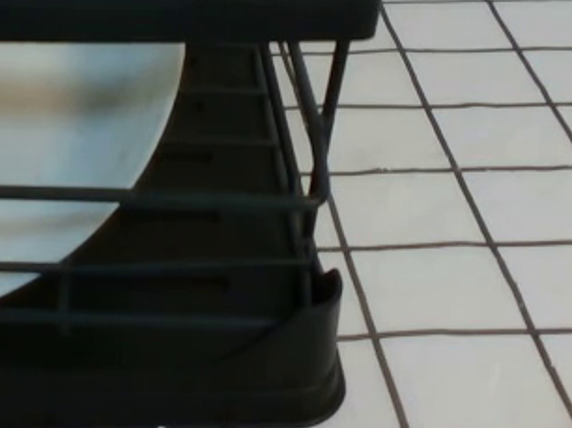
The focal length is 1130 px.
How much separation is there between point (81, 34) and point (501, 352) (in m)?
0.15

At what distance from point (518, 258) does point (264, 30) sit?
0.451 ft

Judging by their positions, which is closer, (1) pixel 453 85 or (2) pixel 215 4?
(2) pixel 215 4

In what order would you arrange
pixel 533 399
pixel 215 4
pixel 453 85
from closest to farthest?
pixel 215 4, pixel 533 399, pixel 453 85

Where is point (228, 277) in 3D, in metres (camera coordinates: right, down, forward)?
(-0.015, 0.017, 0.294)

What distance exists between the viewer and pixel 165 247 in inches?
11.90

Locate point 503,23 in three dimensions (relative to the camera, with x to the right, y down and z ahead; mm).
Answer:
(78, -69, 424)

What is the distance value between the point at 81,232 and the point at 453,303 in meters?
0.10

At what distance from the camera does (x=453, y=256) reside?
326 mm

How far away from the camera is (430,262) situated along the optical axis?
1.063 ft

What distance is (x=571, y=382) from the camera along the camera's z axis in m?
0.30

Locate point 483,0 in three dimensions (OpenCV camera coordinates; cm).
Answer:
(7.2, -7.9, 43.4)

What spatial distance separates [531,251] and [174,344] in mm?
115

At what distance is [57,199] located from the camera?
24.2cm

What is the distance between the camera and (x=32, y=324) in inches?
10.70

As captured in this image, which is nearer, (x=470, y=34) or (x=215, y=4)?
(x=215, y=4)

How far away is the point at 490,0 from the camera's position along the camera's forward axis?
434 millimetres

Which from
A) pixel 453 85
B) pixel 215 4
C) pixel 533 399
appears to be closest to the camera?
pixel 215 4

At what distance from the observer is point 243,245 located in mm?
306

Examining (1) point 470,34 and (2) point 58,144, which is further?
(1) point 470,34

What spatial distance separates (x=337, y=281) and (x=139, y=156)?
0.06 meters

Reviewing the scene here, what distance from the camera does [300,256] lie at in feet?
0.95
